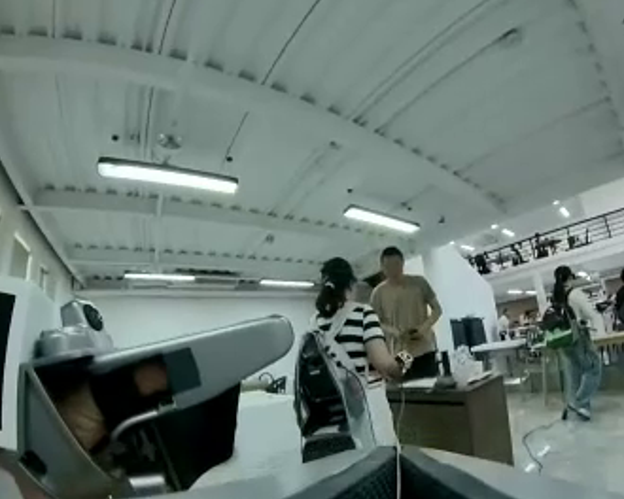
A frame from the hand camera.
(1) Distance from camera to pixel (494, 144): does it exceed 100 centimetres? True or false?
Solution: True.
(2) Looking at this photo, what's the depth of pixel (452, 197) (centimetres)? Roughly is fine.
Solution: 356
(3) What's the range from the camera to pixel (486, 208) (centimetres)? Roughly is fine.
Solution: 351
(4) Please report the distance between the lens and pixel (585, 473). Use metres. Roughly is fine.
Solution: 0.84
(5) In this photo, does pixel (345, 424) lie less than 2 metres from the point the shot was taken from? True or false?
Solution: True.
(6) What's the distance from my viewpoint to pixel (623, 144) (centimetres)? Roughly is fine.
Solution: 199
